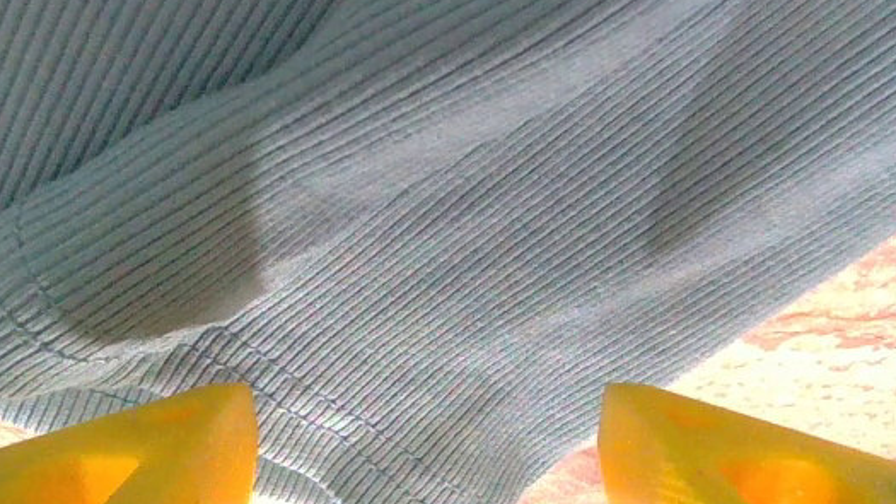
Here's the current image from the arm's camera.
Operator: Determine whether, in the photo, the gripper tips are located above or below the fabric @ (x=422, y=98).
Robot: below
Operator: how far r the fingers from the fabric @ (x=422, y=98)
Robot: 4.8 centimeters
